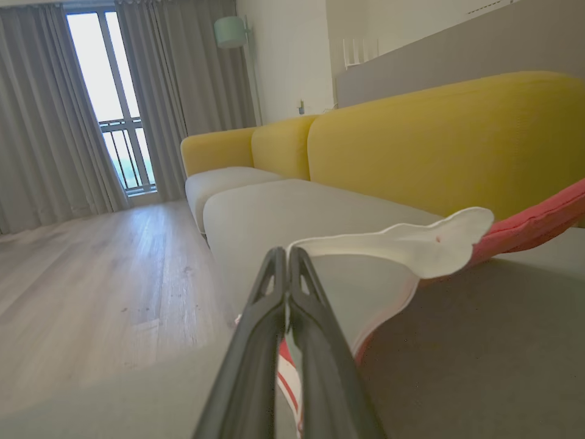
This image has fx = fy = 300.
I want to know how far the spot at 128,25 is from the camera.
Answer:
116.8 in
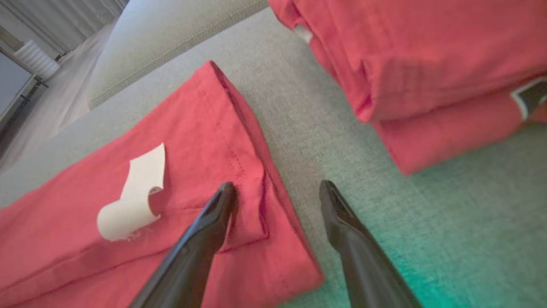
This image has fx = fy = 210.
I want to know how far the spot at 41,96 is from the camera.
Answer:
81.0 in
